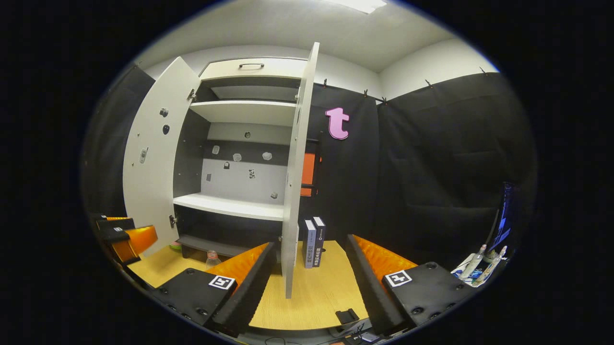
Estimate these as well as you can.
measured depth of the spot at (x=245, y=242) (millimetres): 653
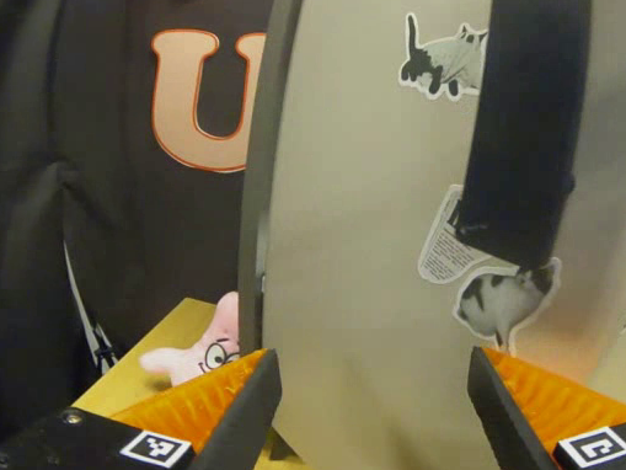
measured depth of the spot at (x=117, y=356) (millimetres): 943
